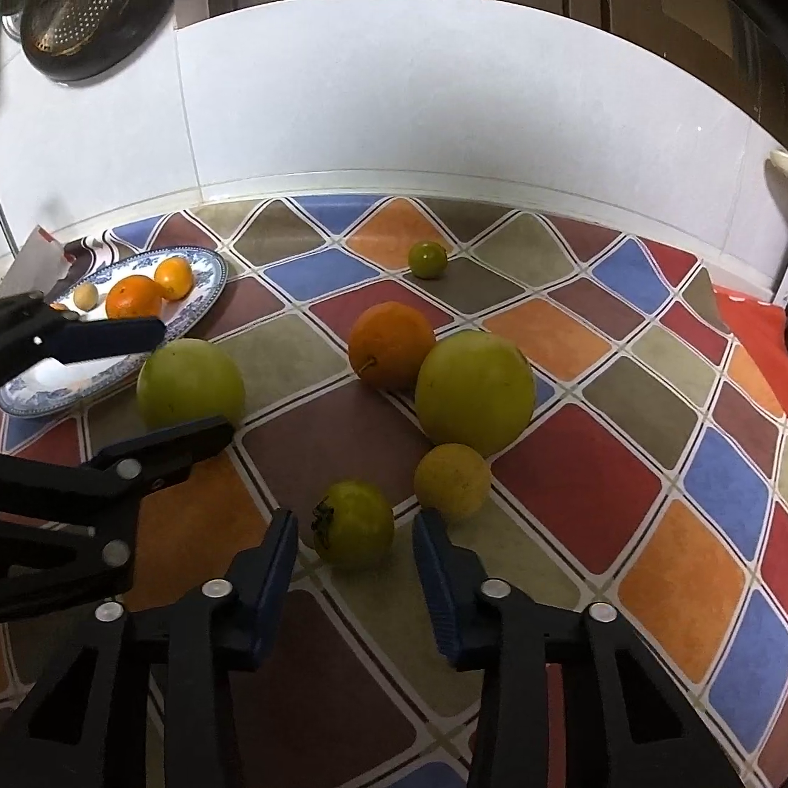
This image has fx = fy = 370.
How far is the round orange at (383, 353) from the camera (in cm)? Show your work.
Actual size ≈ 4.1 cm
Endpoints: (368, 385), (408, 305)
Size in the image = √((408 - 368)² + (385 - 305)²) = 89 px
Depth = focal length · actual size / size in the image = 370 · 4.1 / 89 = 17.0 cm
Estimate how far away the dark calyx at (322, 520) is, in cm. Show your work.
Actual size ≈ 1.3 cm
Endpoints: (320, 541), (325, 499)
Size in the image = √((325 - 320)² + (541 - 499)²) = 42 px
Depth = focal length · actual size / size in the image = 370 · 1.3 / 42 = 11.5 cm
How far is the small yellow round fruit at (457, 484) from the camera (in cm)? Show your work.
Actual size ≈ 2.7 cm
Endpoints: (419, 462), (486, 501)
Size in the image = √((486 - 419)² + (501 - 462)²) = 78 px
Depth = focal length · actual size / size in the image = 370 · 2.7 / 78 = 12.8 cm
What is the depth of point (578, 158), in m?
0.232
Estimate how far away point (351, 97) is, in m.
0.230
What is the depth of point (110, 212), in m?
0.320
